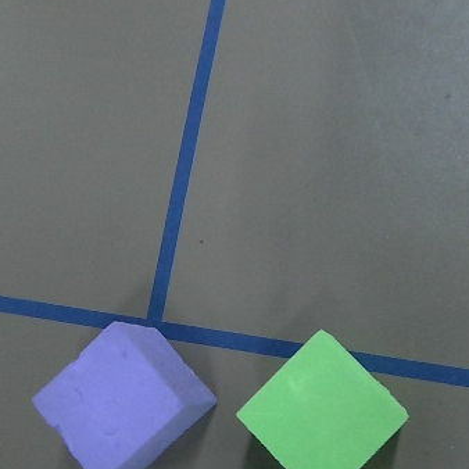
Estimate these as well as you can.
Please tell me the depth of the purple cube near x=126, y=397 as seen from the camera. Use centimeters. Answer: It's 32.6 cm away.
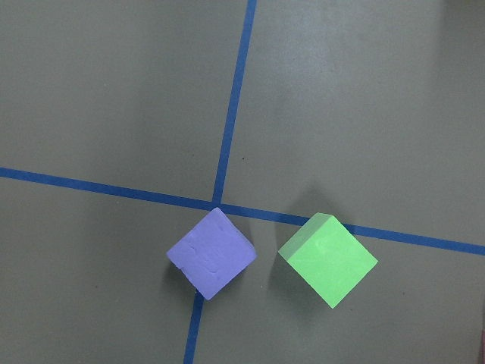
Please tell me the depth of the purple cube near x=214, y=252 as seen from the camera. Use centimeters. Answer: It's 31.8 cm away.
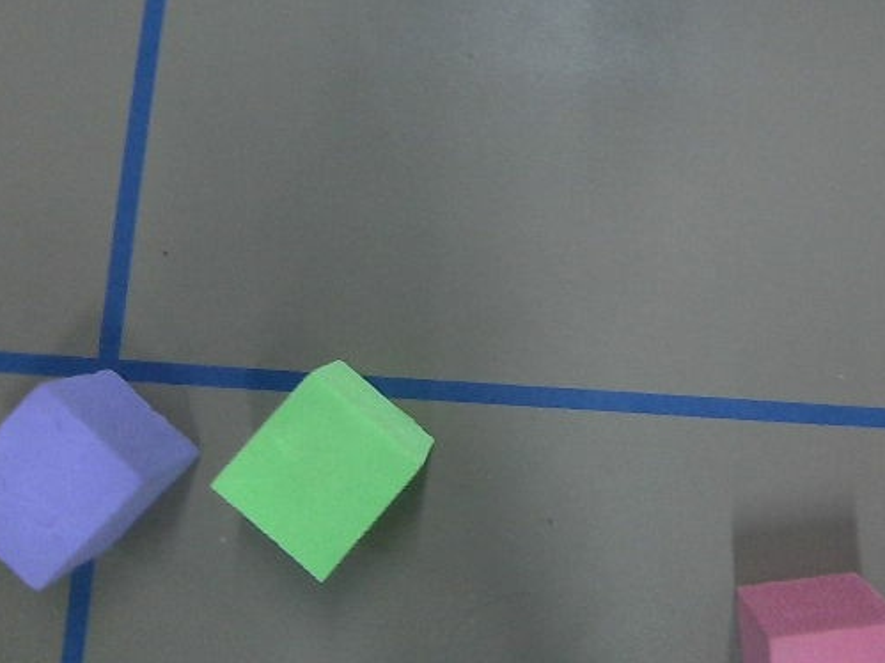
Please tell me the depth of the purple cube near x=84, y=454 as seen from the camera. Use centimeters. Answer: It's 32.8 cm away.
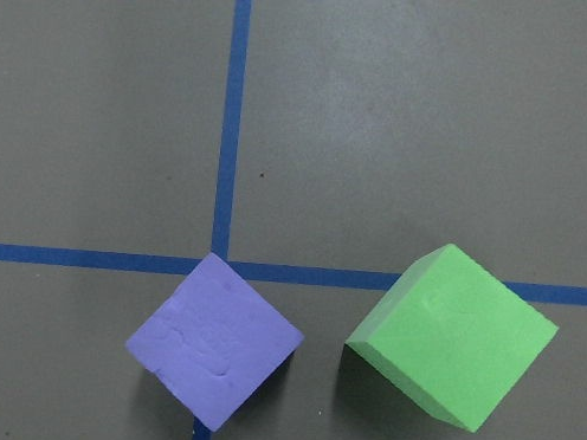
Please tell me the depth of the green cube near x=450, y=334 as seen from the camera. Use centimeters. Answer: It's 24.1 cm away.
